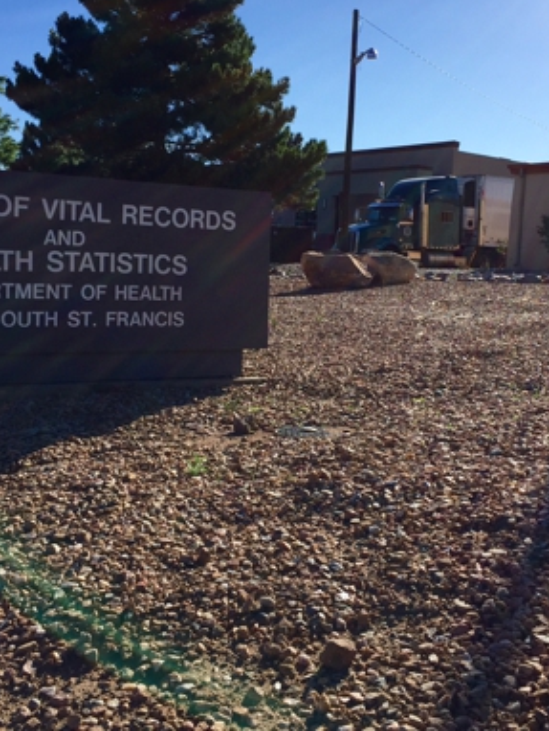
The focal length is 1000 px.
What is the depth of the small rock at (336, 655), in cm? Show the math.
Edges: (320, 655), (356, 655)
Actual size ≈ 14.3 cm
Size in pixels = 356 - 320 = 36 px
Depth = focal length · actual size / size in pixels = 1000 · 14.3 / 36 = 397.2 cm
